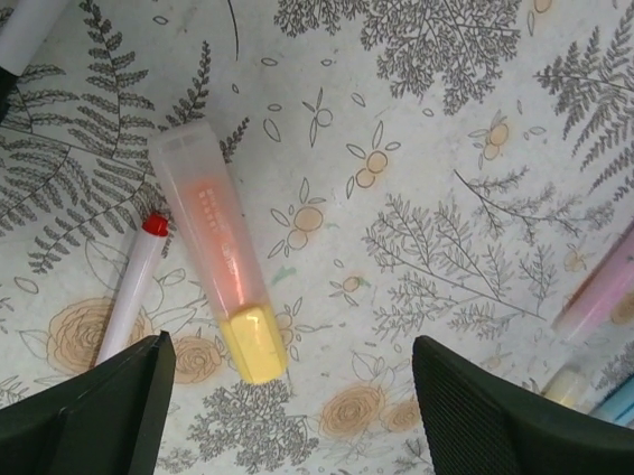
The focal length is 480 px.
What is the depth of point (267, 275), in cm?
20.9
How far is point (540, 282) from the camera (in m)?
0.277
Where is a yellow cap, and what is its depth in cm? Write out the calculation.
Pixel: (252, 335)
Opposite edges: (232, 355), (279, 337)
Size in pixels = sqrt((279 - 232)^2 + (355 - 337)^2) = 50 px
Actual size ≈ 2.1 cm
Distance = focal length * actual size / size in pixels = 480 * 2.1 / 50 = 20.2 cm
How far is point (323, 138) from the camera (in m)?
0.186
